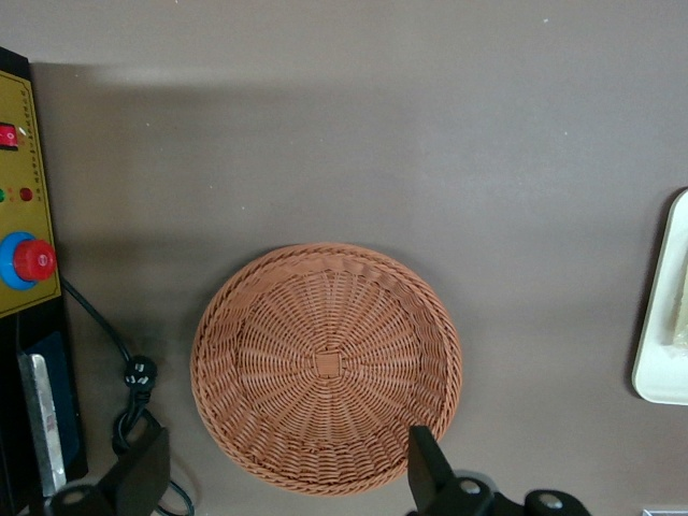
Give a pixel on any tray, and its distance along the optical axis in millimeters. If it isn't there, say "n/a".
(x=658, y=356), 508 millimeters
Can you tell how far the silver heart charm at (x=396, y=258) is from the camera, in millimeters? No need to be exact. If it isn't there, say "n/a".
n/a
